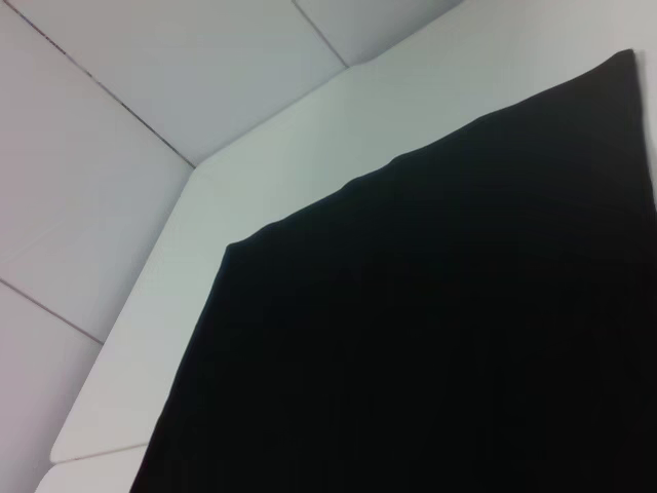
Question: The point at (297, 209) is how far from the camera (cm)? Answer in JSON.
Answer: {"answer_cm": 78.0}

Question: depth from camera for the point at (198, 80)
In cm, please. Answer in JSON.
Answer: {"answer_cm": 103.6}

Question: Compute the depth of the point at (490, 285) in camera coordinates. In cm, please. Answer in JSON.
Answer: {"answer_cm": 44.1}

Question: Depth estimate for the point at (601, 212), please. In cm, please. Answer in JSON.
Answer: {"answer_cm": 42.1}

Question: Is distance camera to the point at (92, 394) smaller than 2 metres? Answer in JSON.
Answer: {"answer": true}

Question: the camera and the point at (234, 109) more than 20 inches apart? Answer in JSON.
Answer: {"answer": true}

